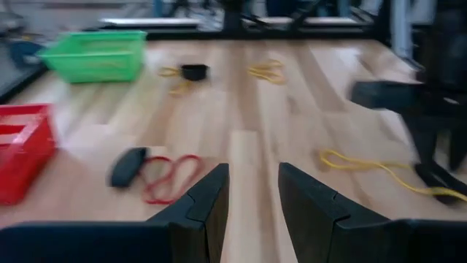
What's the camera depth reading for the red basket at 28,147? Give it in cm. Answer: 24.4 cm
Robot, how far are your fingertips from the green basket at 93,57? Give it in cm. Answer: 39.9 cm
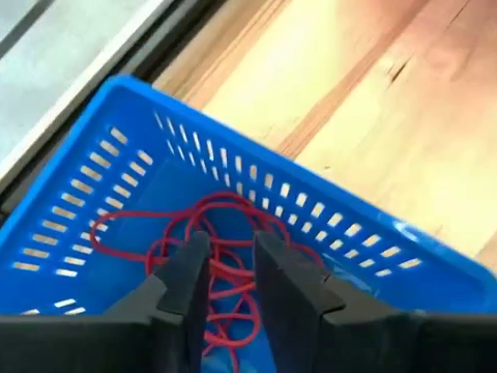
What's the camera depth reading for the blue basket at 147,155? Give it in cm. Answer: 17.3 cm
